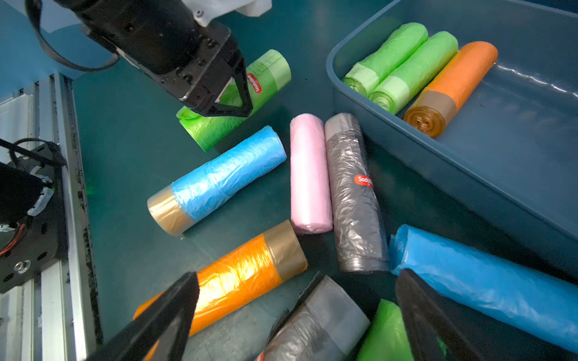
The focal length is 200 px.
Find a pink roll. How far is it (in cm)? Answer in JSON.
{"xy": [309, 174], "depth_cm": 21.6}
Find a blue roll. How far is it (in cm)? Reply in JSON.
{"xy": [225, 178], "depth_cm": 22.5}
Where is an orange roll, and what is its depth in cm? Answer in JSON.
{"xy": [244, 277], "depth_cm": 17.4}
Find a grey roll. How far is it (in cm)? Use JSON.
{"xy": [352, 194], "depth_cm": 19.3}
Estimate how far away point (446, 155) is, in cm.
17.1
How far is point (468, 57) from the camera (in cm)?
25.3
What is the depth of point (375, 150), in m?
0.260
